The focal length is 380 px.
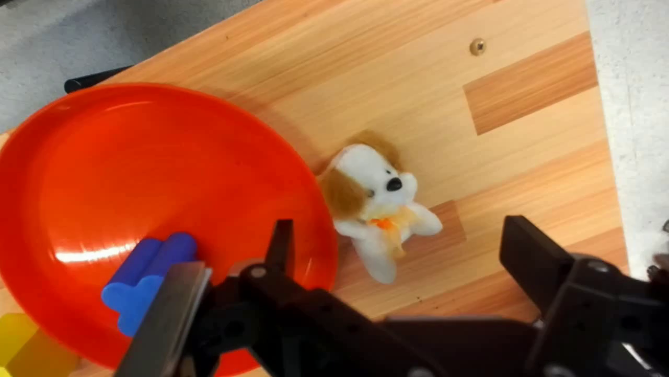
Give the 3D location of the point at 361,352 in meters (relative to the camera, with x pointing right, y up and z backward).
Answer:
(0.005, -0.032, -0.076)

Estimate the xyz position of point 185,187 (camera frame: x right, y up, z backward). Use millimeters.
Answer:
(-88, 1, -226)

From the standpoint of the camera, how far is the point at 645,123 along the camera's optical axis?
0.755 meters

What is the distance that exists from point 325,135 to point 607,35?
2.406 ft

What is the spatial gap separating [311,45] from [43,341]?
0.829 ft

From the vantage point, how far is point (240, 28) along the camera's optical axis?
196 mm

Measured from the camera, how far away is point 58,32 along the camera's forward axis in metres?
0.723

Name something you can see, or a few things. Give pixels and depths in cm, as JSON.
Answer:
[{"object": "toy", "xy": [366, 209], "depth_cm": 20.7}, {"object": "plate", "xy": [183, 146], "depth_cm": 21.5}]

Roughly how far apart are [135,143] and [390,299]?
186 millimetres

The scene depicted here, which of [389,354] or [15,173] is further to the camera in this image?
[15,173]

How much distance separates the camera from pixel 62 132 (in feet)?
0.693

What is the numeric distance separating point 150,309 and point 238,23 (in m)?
0.151

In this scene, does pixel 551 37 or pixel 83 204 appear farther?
pixel 83 204

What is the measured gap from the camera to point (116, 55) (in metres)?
0.742

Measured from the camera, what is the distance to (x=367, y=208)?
0.207 metres

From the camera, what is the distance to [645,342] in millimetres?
113

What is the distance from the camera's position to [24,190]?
22.1 cm

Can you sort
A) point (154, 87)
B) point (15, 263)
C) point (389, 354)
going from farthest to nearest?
point (15, 263) → point (154, 87) → point (389, 354)
